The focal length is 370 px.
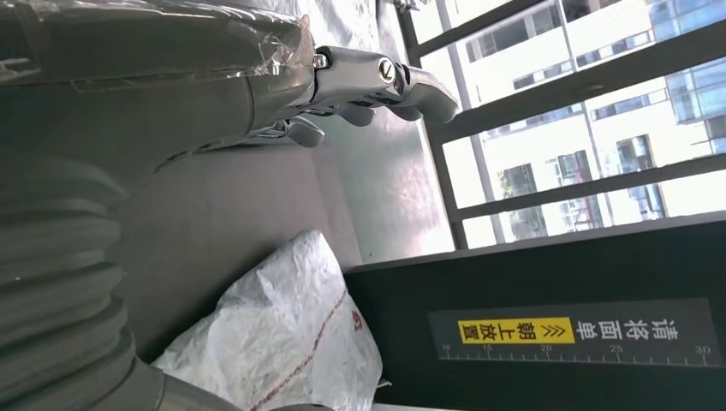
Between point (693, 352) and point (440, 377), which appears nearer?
point (693, 352)

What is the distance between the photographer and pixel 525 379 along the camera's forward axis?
30.2cm

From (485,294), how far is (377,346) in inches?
5.33

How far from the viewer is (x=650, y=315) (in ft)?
0.809

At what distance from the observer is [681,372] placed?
0.795 feet

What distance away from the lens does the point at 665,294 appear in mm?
240

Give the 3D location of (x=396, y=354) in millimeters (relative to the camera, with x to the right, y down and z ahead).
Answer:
(33, 154, 372)

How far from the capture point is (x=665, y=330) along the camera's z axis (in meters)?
0.243

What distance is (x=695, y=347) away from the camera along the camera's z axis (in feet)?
0.773

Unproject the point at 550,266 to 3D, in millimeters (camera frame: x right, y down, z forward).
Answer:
(142, 49, 278)

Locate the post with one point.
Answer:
(455, 181)

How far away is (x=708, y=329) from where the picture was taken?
0.231m

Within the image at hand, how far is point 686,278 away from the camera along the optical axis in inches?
9.17

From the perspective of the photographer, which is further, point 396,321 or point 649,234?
point 396,321

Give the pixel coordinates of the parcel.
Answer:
(282, 342)

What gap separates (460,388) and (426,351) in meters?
0.043

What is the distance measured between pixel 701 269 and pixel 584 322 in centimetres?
7.9
